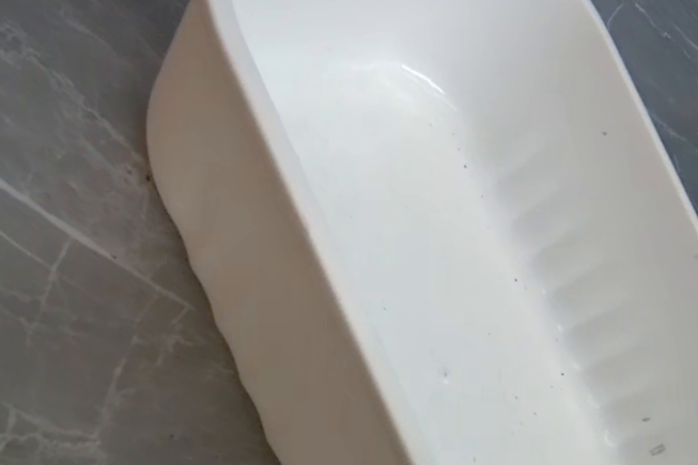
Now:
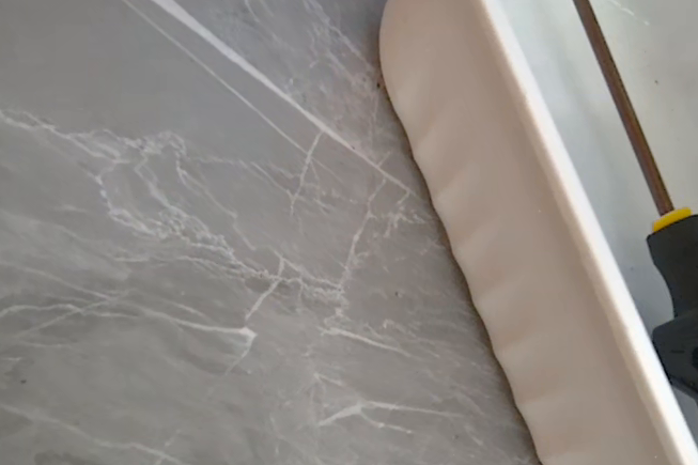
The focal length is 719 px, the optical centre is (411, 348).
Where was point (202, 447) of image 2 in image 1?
out of view
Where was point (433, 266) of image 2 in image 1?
[218, 397]
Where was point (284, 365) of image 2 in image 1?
out of view
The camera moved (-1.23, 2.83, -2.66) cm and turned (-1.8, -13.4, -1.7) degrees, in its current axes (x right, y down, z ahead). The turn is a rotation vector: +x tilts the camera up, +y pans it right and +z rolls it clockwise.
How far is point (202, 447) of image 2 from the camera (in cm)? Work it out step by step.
In image 1: out of view, so can't triangulate
Depth by eye ≈ 17.3 cm
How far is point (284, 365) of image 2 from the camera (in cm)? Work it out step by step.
In image 1: out of view, so can't triangulate
Depth by eye ≈ 18.9 cm
